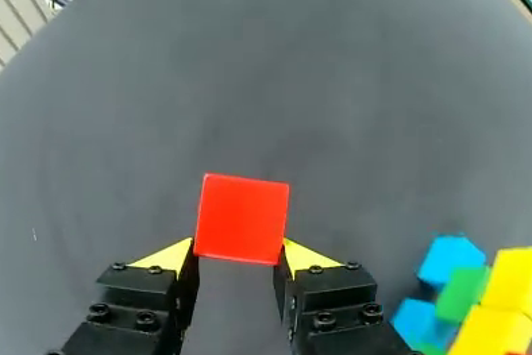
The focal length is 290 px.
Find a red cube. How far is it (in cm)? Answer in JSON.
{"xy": [242, 209], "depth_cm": 9.2}
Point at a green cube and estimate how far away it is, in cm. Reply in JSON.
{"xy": [461, 293], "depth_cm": 10.0}
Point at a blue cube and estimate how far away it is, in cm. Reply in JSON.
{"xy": [448, 253], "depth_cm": 13.1}
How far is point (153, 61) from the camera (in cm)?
17.3
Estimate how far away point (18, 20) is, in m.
0.358
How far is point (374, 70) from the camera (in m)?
0.187
